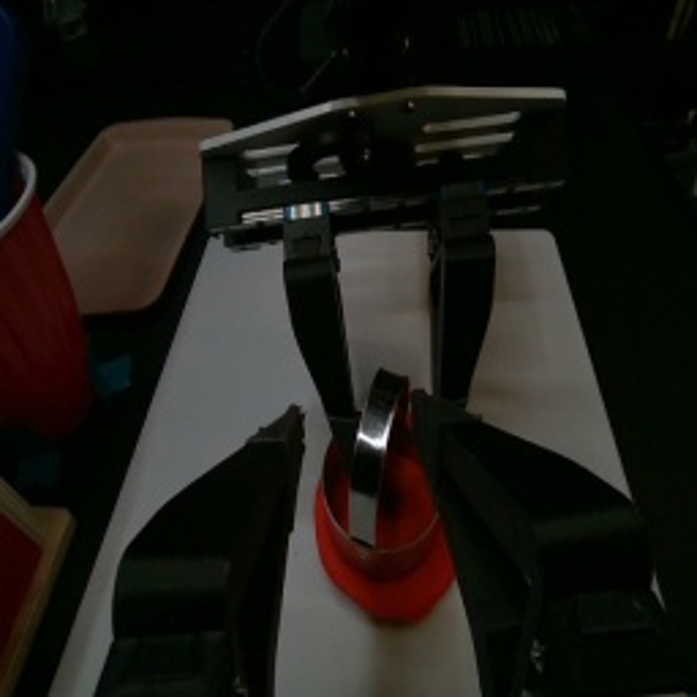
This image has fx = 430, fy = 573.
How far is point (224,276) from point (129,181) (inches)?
6.1in

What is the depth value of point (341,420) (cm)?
18.3cm

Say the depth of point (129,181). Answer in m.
0.385m

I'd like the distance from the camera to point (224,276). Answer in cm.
30.8cm

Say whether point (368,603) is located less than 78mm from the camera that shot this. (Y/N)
N

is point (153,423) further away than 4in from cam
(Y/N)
Y

